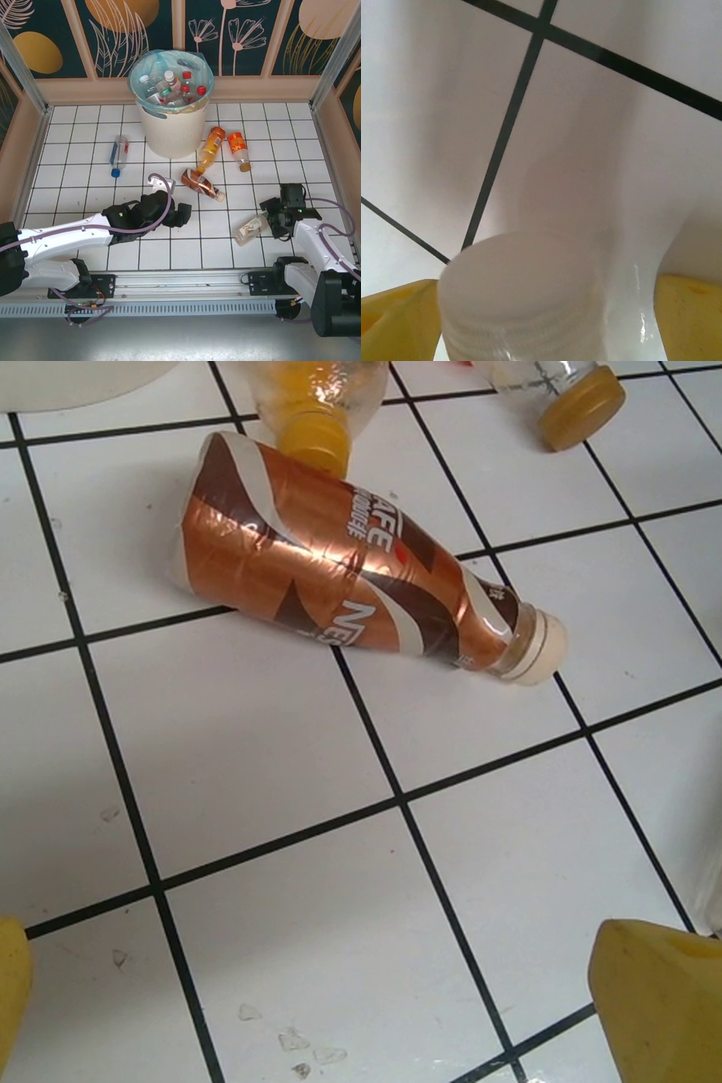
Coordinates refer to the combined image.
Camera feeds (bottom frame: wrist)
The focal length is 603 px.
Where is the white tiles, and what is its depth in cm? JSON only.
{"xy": [258, 743], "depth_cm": 23.7}
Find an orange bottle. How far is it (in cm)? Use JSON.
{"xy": [312, 398], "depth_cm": 25.4}
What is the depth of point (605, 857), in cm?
25.3
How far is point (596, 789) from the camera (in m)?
0.265
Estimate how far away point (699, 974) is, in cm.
7.1
